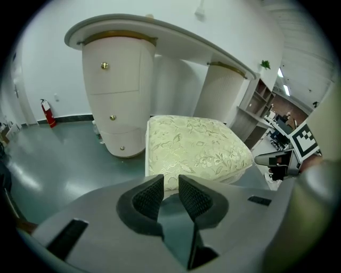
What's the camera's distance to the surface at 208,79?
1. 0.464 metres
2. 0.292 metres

1.

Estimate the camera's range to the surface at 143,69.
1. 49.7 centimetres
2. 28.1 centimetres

2.

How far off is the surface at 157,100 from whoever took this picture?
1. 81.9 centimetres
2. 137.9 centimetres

1.

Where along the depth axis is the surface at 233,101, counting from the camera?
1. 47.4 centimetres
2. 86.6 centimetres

1.

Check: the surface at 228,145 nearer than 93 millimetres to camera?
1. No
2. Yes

1.

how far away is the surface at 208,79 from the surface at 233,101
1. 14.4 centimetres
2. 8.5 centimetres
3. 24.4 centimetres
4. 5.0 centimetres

3.

